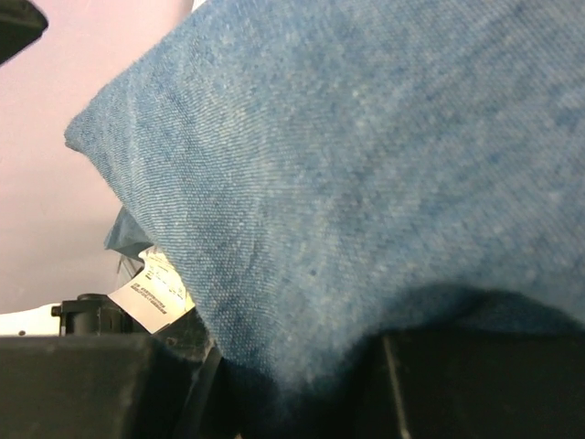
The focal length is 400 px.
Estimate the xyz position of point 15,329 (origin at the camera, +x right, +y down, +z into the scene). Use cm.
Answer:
(-31.2, 12.4, 43.3)

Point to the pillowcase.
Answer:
[410,165]

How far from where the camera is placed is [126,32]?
658mm

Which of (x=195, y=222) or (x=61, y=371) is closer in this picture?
(x=61, y=371)

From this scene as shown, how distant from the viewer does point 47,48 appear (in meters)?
0.602

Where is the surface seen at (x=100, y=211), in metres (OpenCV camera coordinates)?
(-0.362, -0.015, 0.735)

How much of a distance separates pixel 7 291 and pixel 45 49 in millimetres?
421

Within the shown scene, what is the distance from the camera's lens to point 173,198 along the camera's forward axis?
3.24 inches

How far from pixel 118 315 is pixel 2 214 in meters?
0.338

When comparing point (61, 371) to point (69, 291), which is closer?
point (61, 371)

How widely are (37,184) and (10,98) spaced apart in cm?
14.2

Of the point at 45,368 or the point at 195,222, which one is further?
the point at 195,222

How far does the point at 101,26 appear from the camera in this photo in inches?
24.93

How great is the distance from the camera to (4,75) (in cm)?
58.3

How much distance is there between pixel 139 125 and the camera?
0.088 metres

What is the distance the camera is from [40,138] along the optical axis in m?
0.639

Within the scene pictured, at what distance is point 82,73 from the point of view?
0.642m
